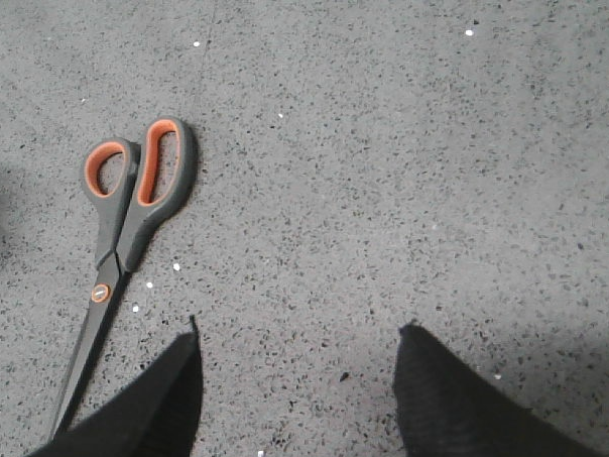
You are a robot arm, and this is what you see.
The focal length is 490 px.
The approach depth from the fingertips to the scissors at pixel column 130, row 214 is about 18 centimeters.
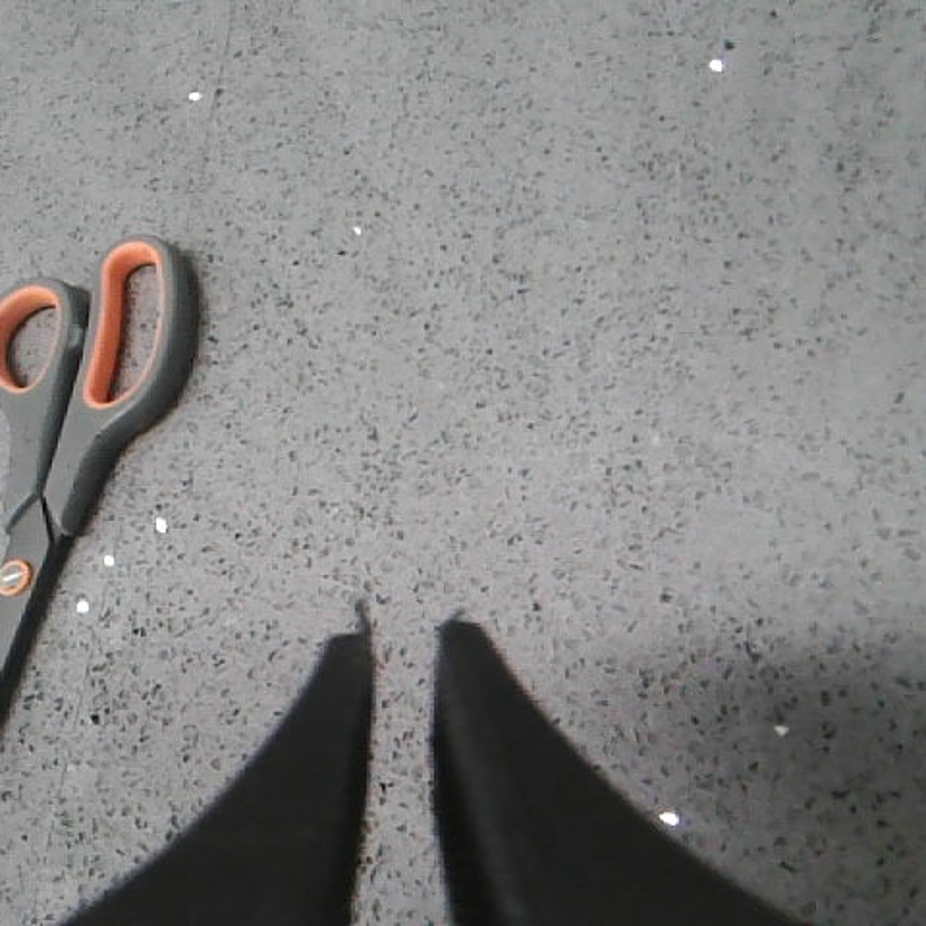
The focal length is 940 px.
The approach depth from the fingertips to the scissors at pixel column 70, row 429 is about 17 centimeters.
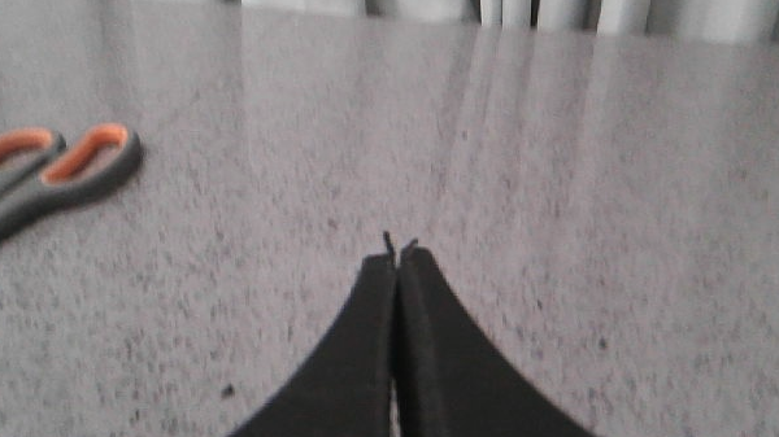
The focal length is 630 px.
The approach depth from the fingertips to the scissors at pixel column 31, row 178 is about 18 centimeters.
